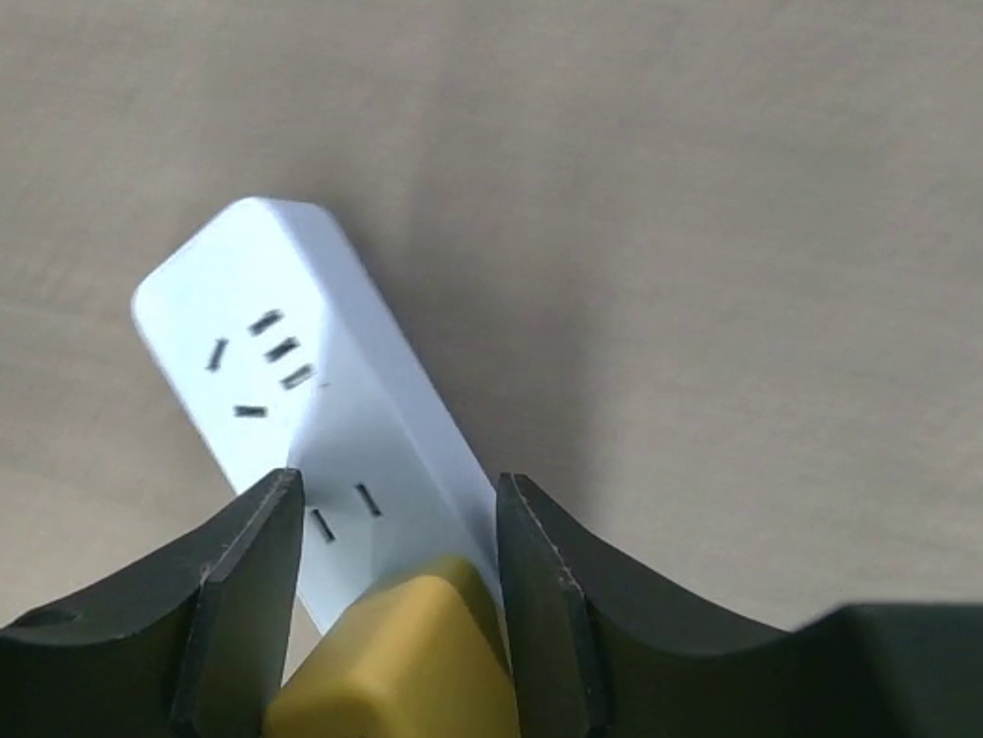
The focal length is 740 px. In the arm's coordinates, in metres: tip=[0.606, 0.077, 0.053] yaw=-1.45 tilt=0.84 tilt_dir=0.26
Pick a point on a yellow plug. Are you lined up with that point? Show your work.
Yellow plug: pixel (394, 735)
Where the gripper would land, going straight down: (397, 484)
Error right in the picture ≈ 0.009 m
Error up in the picture ≈ -0.022 m
Picture right, in the arm's axes = (cos(yaw), sin(yaw)) = (cos(-1.45), sin(-1.45)) = (0.121, -0.993)
Picture up, in the arm's axes = (-sin(yaw), cos(yaw)) = (0.993, 0.121)
Move = error right * picture right + error up * picture up = 0.009 * (0.121, -0.993) + (-0.022) * (0.993, 0.121) = (-0.021, -0.012) m
Goal = tip + move = (0.606, 0.077) + (-0.021, -0.012) = (0.585, 0.065) m
Distance to move = sqrt((-0.021)^2 + (-0.012)^2) = 0.024 m
Lined up (within 0.02 m)? 0.024 >= 0.02, so no
